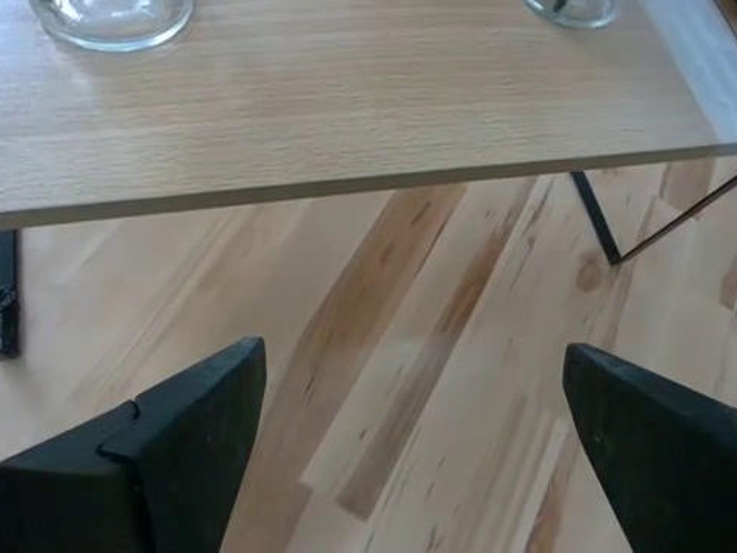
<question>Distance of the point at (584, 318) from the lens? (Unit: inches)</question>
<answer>about 13.9 inches</answer>
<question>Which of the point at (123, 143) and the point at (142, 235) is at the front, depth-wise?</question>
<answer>the point at (123, 143)</answer>
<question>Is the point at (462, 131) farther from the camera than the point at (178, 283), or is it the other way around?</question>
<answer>the point at (178, 283)</answer>
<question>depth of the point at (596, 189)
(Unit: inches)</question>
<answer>about 15.9 inches</answer>
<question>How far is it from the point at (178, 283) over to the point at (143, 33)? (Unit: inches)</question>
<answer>about 6.2 inches</answer>
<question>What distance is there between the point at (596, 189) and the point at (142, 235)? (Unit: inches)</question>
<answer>about 13.6 inches</answer>
